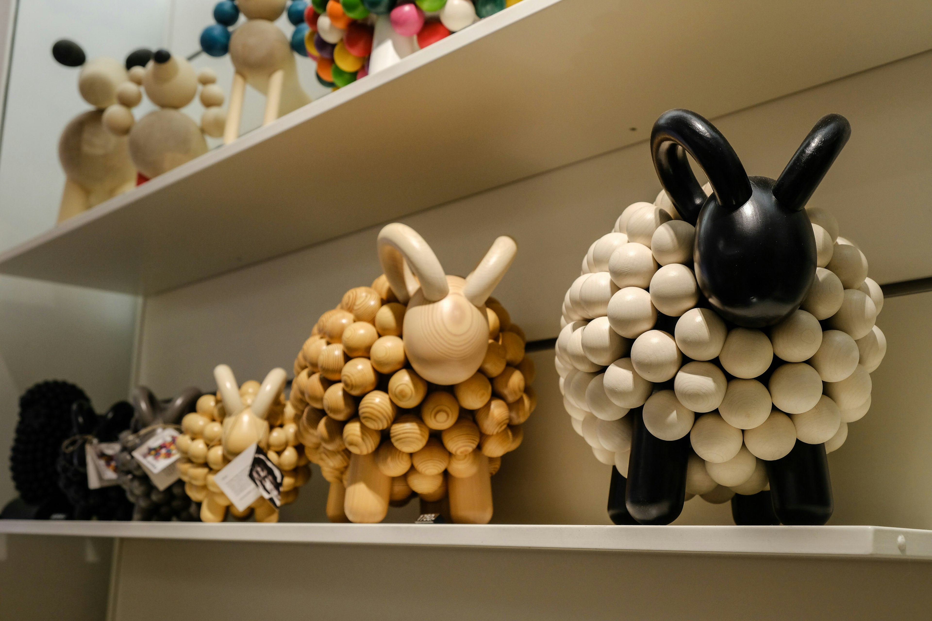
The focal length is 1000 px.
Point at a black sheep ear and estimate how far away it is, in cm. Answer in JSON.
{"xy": [812, 161], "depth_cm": 49.9}
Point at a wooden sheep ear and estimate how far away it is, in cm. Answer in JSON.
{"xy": [415, 257], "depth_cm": 65.0}
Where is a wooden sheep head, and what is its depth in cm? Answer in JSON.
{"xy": [745, 216], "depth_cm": 50.8}
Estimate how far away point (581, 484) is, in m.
0.750
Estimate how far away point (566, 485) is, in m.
0.759
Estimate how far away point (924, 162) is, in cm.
64.6
